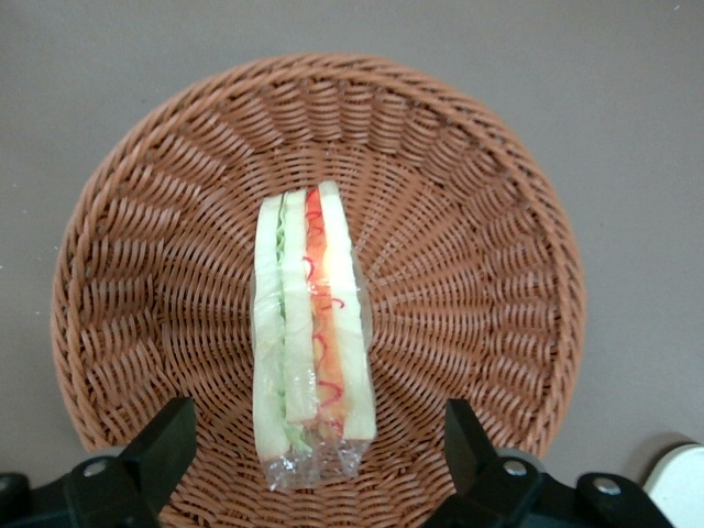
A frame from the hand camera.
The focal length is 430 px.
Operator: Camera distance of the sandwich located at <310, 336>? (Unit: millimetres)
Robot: approx. 179 millimetres
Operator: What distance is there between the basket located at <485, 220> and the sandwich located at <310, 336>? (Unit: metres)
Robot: approx. 0.149 metres
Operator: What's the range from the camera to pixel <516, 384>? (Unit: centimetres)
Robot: approx. 26.1 centimetres
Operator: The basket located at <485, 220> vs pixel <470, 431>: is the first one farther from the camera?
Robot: yes
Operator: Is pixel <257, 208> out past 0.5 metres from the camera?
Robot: no
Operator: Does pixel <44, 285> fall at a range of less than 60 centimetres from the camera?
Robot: yes
